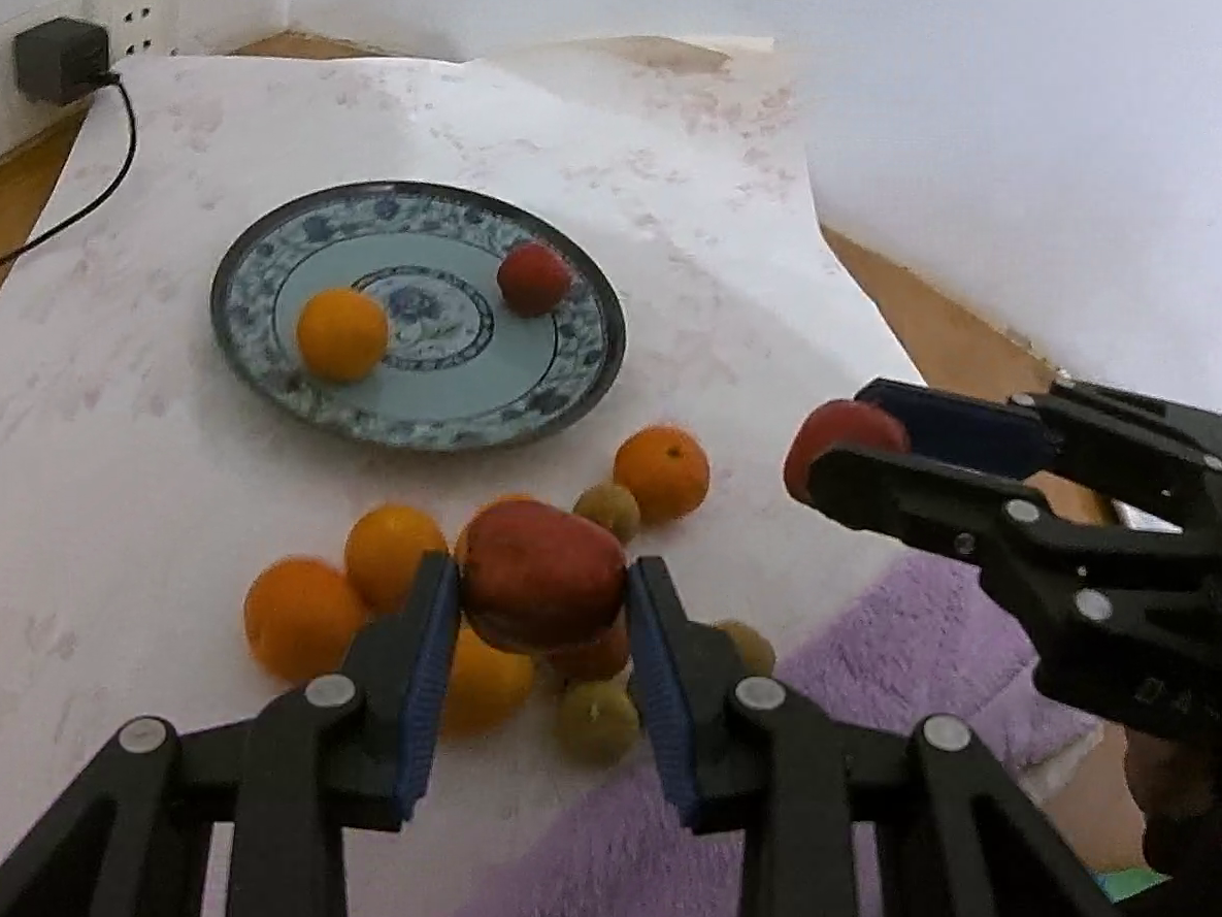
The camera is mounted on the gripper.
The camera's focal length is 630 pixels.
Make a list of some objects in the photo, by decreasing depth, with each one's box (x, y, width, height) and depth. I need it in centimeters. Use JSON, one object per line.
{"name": "blue patterned plate", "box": [210, 182, 415, 270], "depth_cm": 25.3}
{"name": "orange fruit", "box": [296, 288, 93, 95], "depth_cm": 21.6}
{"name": "orange fruit", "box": [613, 426, 98, 98], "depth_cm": 21.6}
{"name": "small green fruit", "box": [573, 482, 68, 63], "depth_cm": 20.6}
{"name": "small green fruit", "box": [712, 620, 65, 58], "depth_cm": 17.9}
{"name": "orange fruit", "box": [344, 503, 104, 111], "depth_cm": 16.7}
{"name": "small green fruit", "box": [555, 682, 85, 84], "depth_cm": 15.7}
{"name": "orange fruit", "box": [440, 625, 95, 111], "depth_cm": 15.6}
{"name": "orange fruit", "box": [243, 556, 126, 127], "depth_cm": 14.7}

